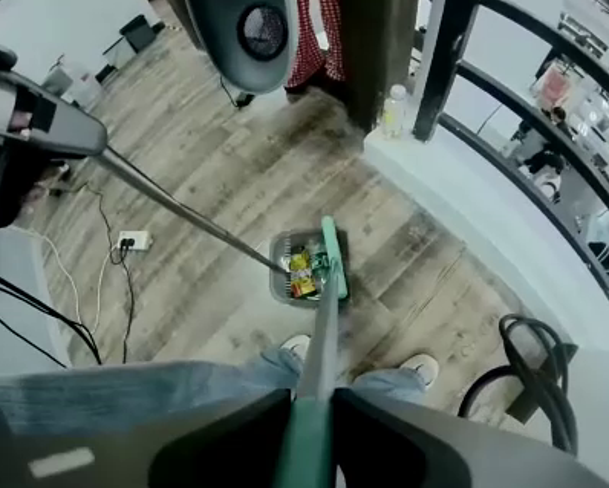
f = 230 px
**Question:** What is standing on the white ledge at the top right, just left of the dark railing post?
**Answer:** a clear plastic bottle

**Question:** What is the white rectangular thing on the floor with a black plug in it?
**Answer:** It is a power strip with cords attached.

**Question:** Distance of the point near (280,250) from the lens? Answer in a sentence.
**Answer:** Its depth is about 30.6 in.

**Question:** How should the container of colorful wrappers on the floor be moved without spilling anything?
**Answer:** Hold it by its rim or sides and keep it upright while lifting it slowly.

